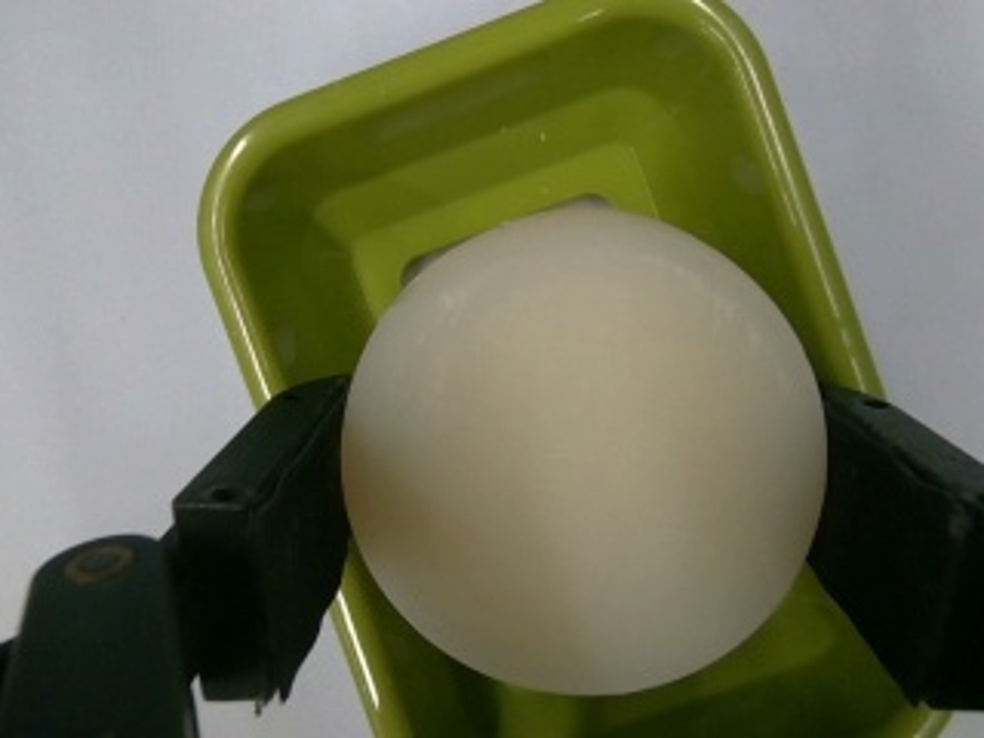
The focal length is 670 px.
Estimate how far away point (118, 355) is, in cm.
14.6
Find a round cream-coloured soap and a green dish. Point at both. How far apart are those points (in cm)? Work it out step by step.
Round cream-coloured soap: pixel (585, 416), depth ≈ 6.9 cm
Green dish: pixel (601, 99), depth ≈ 11.9 cm
Gap across the image ≈ 5.4 cm
Depth gap = 11.9 − 6.9 = 5.0 cm
Distance = √(gap across the image² + depth gap²) = √(5.4² + 5.0²) = 7.4 cm
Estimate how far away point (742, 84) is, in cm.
10.0
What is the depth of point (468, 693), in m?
0.124
